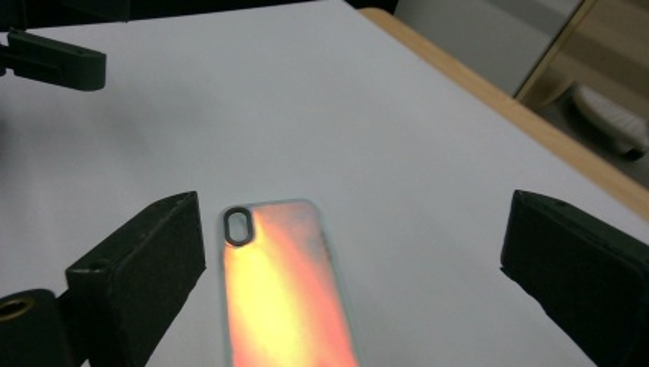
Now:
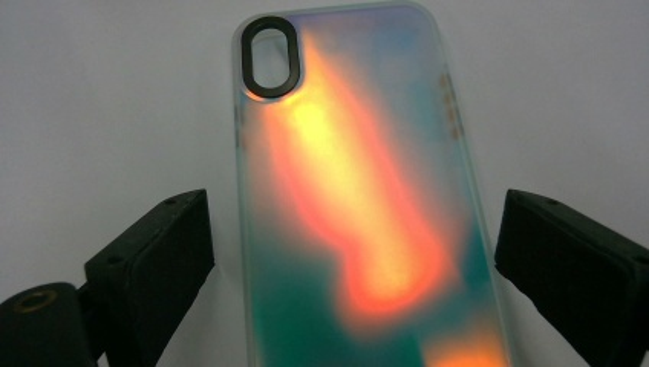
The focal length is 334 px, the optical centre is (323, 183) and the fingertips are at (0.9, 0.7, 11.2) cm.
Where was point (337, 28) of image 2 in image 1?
[270, 211]
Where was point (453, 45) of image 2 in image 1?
[326, 217]
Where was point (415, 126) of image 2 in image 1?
[309, 256]
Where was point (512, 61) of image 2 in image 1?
[355, 224]
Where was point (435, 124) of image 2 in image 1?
[318, 255]
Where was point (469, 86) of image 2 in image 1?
[334, 236]
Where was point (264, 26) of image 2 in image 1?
[235, 211]
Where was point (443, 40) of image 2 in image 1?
[320, 215]
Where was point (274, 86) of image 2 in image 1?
[240, 240]
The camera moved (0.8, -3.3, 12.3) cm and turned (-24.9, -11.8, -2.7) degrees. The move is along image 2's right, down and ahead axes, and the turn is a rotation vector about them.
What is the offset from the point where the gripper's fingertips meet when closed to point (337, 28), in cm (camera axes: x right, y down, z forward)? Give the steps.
In image 1: (270, 211)
Lens distortion: small
Without the rotation = (270, 211) rotated by (24.9, 11.8, 2.7) degrees = (342, 60)
Shift in y = 60 - 28 = 32 px
Pixels from centre = 60 - 183 = -123 px
Depth = (focal length * move down - pixels from centre * move ahead) / shift = (334 * (-3.3) - (-123) * 12.3) / 32 = (-1102.2 - (-1512.9)) / 32 = 410.7 / 32 = 12.8 cm
Right of the camera = (x - centre x) * depth / focal length = (337 - 323) * 12.8 / 334 = 0.5 cm
Down from the camera = (y - centre y) * depth / focal length = (28 - 183) * 12.8 / 334 = -5.9 cm
Offset = (right, down, depth) - fingertips = (0.5, -5.9, 12.8) - (0.9, 0.7, 11.2) = (-0.4, -6.6, 1.6) cm
Between the fingers? no
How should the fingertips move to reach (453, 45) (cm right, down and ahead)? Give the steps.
In image 1: (326, 217)
Lens distortion: small
Without the rotation = (326, 217) rotated by (24.9, 11.8, 2.7) degrees = (401, 68)
Shift in x = 401 - 453 = -52 px
Pixels from centre = 401 - 323 = 78 px
Depth = (focal length * move right - pixels from centre * move ahead) / shift = (334 * 0.8 - 78 * 12.3) / (-52) = (267.2 - 959.4) / (-52) = -692.2 / (-52) = 13.3 cm
Right of the camera = (x - centre x) * depth / focal length = (453 - 323) * 13.3 / 334 = 5.2 cm
Down from the camera = (y - centre y) * depth / focal length = (45 - 183) * 13.3 / 334 = -5.5 cm
Offset = (right, down, depth) - fingertips = (5.2, -5.5, 13.3) - (0.9, 0.7, 11.2) = (4.3, -6.2, 2.1) cm
Between the fingers? no
